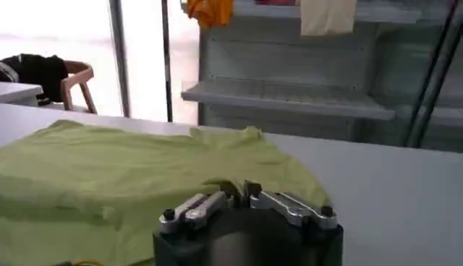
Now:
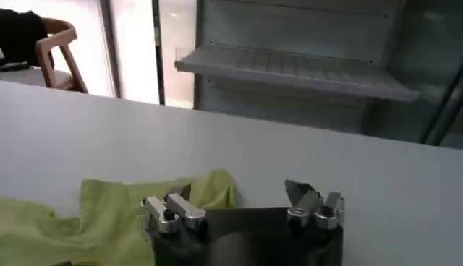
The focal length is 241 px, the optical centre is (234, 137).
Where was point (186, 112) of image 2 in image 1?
[192, 127]
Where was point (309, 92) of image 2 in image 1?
[301, 116]
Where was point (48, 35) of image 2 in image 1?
[69, 74]
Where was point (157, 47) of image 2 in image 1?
[167, 82]
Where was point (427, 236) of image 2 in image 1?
[365, 196]
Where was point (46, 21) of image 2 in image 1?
[67, 63]
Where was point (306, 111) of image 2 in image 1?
[300, 134]
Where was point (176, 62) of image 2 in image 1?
[182, 93]
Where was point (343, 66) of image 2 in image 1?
[329, 92]
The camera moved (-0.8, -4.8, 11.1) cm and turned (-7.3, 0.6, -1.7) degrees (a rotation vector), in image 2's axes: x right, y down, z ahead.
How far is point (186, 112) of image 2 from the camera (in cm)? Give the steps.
Match in image 1: (192, 127)
Lens distortion: small
Without the rotation = (192, 127) rotated by (7.3, -0.6, 1.7) degrees = (190, 95)
Parallax in y = 95 - 112 = -17 px
Pixels from centre = 95 - 137 = -42 px
Depth = (focal length * move down - pixels from centre * move ahead) / parallax = (241 * (-4.8) - (-42) * 11.1) / (-17) = (-1156.8 - (-466.2)) / (-17) = -690.6 / (-17) = 40.6 cm
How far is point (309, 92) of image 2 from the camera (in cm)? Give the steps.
Match in image 1: (301, 116)
Lens distortion: small
Without the rotation = (301, 116) rotated by (7.3, -0.6, 1.7) degrees = (301, 87)
Parallax in x = 301 - 309 = -8 px, too small to triangulate
Depth ≈ 123.8 cm
